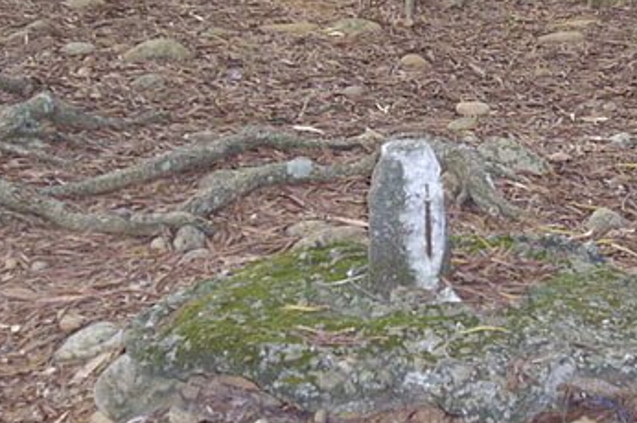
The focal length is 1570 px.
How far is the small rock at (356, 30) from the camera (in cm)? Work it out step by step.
Edges: (325, 28), (382, 28)
True span across the line of sight ≈ 21.2 cm
Span in pixels = 382 − 325 = 57 px
Distance = focal length × true span / span in pixels = 1570 × 21.2 / 57 = 583.9 cm
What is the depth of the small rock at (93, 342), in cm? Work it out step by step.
Edges: (54, 357), (122, 327)
True span across the line of sight ≈ 16.4 cm
Span in pixels = √((122 − 54)² + (357 − 327)²) = 74 px
Distance = focal length × true span / span in pixels = 1570 × 16.4 / 74 = 347.9 cm
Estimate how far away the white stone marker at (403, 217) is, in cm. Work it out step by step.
Edges: (408, 138), (408, 288)
True span across the line of sight ≈ 30.3 cm
Span in pixels = 288 − 138 = 150 px
Distance = focal length × true span / span in pixels = 1570 × 30.3 / 150 = 317.1 cm
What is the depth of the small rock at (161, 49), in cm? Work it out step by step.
Edges: (123, 53), (191, 53)
True span across the line of sight ≈ 23.7 cm
Span in pixels = 191 − 123 = 68 px
Distance = focal length × true span / span in pixels = 1570 × 23.7 / 68 = 547.2 cm
